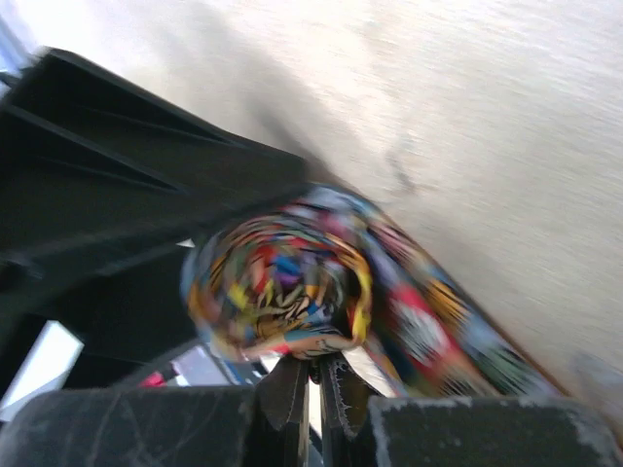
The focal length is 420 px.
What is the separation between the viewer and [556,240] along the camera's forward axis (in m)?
0.09

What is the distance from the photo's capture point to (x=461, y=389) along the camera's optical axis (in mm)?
117

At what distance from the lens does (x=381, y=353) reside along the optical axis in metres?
0.14

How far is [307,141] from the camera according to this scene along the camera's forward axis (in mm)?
138

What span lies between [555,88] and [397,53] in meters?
0.04

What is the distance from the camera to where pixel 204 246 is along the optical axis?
14.3 centimetres

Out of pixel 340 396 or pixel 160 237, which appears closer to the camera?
pixel 340 396

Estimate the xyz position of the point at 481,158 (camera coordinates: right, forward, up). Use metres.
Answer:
(0.037, 0.090, 0.016)

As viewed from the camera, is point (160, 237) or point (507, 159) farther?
point (160, 237)

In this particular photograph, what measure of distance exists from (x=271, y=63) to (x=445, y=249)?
79mm

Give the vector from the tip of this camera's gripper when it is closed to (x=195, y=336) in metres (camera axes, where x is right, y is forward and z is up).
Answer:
(-0.049, 0.027, -0.004)

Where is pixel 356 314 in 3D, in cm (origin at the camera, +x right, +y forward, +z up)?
(1.3, 12.4, -2.4)

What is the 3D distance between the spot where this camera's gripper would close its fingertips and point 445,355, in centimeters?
4.5

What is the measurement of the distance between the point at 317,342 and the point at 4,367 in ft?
0.37

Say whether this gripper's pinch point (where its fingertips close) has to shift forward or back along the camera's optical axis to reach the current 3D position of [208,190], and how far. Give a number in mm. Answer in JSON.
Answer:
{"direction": "back", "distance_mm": 24}

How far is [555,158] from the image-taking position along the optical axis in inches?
3.05

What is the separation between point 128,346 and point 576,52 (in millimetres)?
172

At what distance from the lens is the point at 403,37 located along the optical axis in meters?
0.09

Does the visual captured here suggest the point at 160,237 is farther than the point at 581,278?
Yes

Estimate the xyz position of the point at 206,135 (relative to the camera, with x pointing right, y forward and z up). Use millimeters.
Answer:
(-31, 128, 29)

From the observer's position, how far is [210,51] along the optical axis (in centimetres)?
16.0

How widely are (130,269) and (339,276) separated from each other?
4.13 inches

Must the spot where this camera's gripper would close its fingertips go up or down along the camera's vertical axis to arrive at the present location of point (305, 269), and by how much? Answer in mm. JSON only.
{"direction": "up", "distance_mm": 27}

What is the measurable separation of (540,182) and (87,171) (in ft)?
0.37

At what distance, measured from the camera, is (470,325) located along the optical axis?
11.2cm
